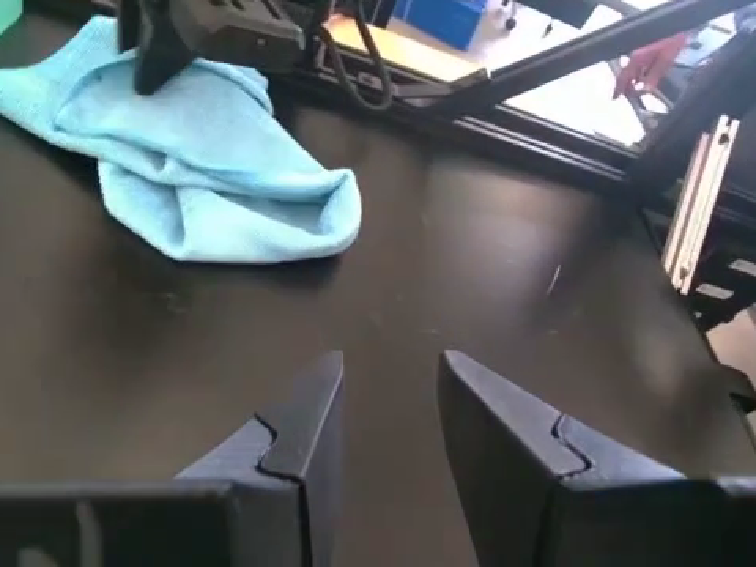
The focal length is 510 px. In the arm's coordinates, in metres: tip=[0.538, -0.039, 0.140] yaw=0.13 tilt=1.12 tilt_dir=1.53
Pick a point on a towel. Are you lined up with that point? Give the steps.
Towel: pixel (202, 158)
Where the gripper would land if lowered straight down: (260, 551)
Error right in the image ≈ -0.066 m
Error up in the image ≈ 0.197 m
Image right, in the arm's axes = (cos(yaw), sin(yaw)) = (cos(0.13), sin(0.13)) = (0.992, 0.130)
Image up, in the arm's axes = (-sin(yaw), cos(yaw)) = (-0.130, 0.992)
Move = error right × image right + error up × image up = -0.066 × (0.992, 0.130) + 0.197 × (-0.130, 0.992) = (-0.091, 0.187) m
Goal = tip + move = (0.538, -0.039) + (-0.091, 0.187) = (0.447, 0.148) m
Distance to move = √((-0.091)² + 0.187²) = 0.208 m
Lined up (within 0.02 m)? 0.208 ≥ 0.02, so no
